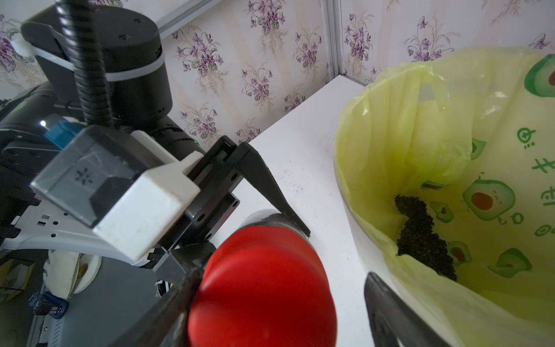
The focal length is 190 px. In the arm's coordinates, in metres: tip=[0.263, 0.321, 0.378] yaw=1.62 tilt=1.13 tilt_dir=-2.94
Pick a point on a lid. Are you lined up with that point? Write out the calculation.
Lid: pixel (265, 285)
Where the gripper would land if lowered straight down: (280, 283)
Error right in the picture ≈ 0.000 m
Error up in the picture ≈ -0.004 m
Picture right, in the arm's axes = (cos(yaw), sin(yaw)) = (cos(1.62), sin(1.62)) = (-0.049, 0.999)
Picture up, in the arm's axes = (-sin(yaw), cos(yaw)) = (-0.999, -0.049)
Move = error right * picture right + error up * picture up = 0.000 * (-0.049, 0.999) + (-0.004) * (-0.999, -0.049) = (0.004, 0.000) m
Target = tip + move = (0.263, 0.321) + (0.004, 0.000) = (0.267, 0.321) m
Length of the move = sqrt(0.004^2 + 0.000^2) = 0.004 m
Lined up (within 0.02 m)? 0.004 < 0.02, so yes
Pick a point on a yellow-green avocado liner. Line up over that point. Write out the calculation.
Yellow-green avocado liner: pixel (420, 120)
Where the gripper would land if lowered straight down: (280, 283)
Error right in the picture ≈ 0.170 m
Error up in the picture ≈ 0.211 m
Picture right, in the arm's axes = (cos(yaw), sin(yaw)) = (cos(1.62), sin(1.62)) = (-0.049, 0.999)
Picture up, in the arm's axes = (-sin(yaw), cos(yaw)) = (-0.999, -0.049)
Move = error right * picture right + error up * picture up = 0.170 * (-0.049, 0.999) + 0.211 * (-0.999, -0.049) = (-0.219, 0.159) m
Target = tip + move = (0.263, 0.321) + (-0.219, 0.159) = (0.044, 0.480) m
Length of the move = sqrt((-0.219)^2 + 0.159^2) = 0.271 m
Lined up before the move (within 0.02 m)? 0.271 >= 0.02, so no
